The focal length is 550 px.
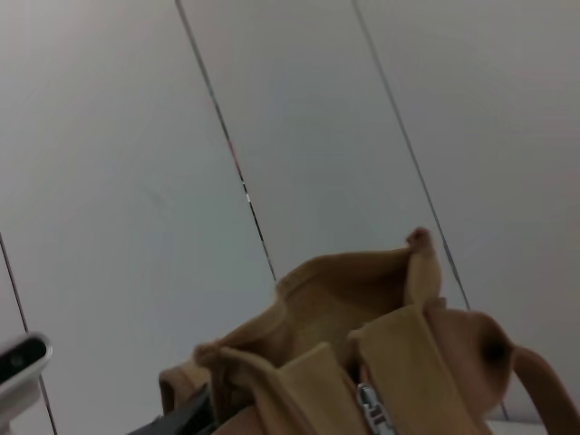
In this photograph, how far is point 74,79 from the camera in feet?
2.871

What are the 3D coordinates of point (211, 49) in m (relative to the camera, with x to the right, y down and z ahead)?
(-0.150, -0.301, 0.978)

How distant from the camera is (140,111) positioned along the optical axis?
92.1 cm

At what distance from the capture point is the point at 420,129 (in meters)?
0.657

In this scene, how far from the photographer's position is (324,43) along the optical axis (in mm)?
752

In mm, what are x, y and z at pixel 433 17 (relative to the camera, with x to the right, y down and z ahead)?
(154, -226, 620)

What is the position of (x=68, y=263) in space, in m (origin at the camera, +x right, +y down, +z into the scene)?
(-0.334, 0.065, 0.812)

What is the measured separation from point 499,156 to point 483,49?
11.4 cm

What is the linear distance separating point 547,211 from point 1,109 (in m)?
0.743

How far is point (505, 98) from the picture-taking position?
57.7 cm

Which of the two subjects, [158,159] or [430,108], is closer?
[430,108]

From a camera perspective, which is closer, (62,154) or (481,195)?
(481,195)

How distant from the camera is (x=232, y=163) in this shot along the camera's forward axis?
0.988 metres

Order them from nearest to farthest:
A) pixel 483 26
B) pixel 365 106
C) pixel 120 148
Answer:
pixel 483 26
pixel 365 106
pixel 120 148

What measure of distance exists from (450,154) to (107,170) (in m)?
0.531

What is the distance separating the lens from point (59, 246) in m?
0.809

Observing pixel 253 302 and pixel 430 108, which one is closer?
pixel 430 108

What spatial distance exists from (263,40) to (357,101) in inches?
9.00

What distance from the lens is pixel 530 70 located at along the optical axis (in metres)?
0.553

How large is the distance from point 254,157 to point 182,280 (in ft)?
0.793

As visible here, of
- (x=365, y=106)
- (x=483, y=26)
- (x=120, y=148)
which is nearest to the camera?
(x=483, y=26)

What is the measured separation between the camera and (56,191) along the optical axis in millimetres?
823

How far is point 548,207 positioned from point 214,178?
0.571 m
